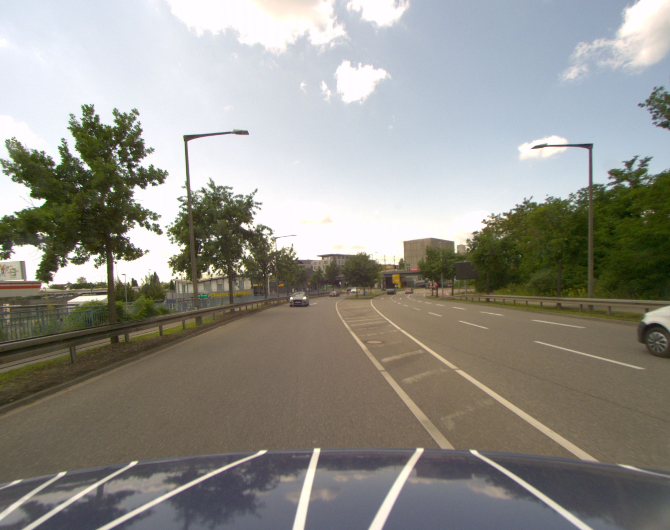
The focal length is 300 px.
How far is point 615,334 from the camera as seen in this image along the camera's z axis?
10.8m

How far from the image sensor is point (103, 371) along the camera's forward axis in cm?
592

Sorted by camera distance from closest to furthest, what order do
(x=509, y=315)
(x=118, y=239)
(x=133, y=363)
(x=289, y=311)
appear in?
(x=133, y=363) < (x=118, y=239) < (x=509, y=315) < (x=289, y=311)

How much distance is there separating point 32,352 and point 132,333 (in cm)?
311

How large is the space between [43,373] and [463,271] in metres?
39.6

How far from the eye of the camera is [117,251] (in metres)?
8.93

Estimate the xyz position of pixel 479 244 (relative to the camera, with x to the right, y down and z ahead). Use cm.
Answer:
(1417, -187, 3151)

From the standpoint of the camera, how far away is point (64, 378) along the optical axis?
5342mm

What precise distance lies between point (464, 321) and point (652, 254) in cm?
1218

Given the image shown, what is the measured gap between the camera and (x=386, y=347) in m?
9.06

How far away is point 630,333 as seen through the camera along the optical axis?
1108 cm

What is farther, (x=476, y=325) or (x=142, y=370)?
(x=476, y=325)

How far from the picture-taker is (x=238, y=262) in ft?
77.9

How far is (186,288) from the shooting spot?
57579mm

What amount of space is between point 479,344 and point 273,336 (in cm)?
705

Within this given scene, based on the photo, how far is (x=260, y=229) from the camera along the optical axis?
68.5ft

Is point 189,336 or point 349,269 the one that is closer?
point 189,336

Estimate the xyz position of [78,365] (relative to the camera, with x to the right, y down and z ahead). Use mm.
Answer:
(-5994, 2325, 6573)

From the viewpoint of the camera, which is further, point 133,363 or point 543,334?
point 543,334

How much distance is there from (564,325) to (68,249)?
1778 cm

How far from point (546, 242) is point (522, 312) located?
4.71 metres

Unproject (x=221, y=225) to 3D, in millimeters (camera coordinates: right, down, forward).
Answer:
(-6788, -2308, 18030)

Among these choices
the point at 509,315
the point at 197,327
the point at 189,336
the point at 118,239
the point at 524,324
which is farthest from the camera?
the point at 509,315
